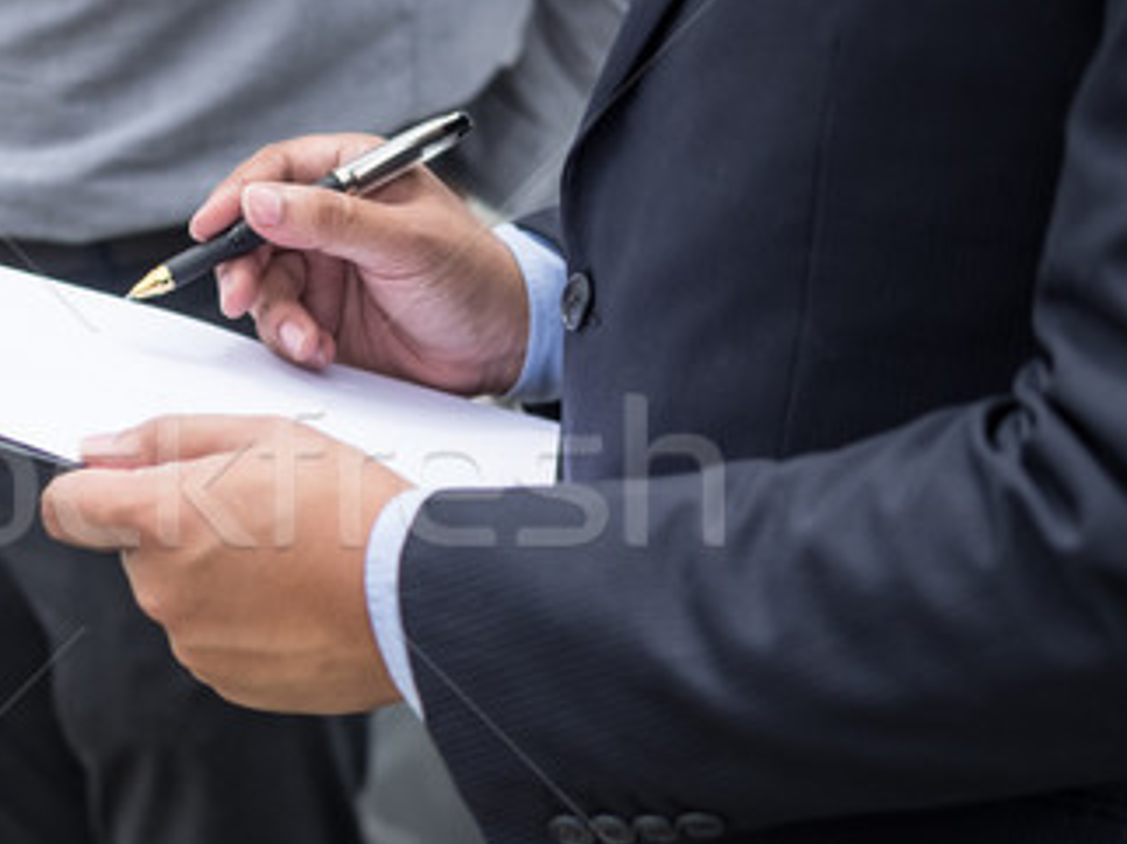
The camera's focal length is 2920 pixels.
- est. length of the black pen seen at column 341, row 183: 134 mm.
- the white shirt cuff seen at column 390, row 590 depth estimate: 841 mm.
- the clipboard seen at column 57, row 365 distance from lens: 967 mm.
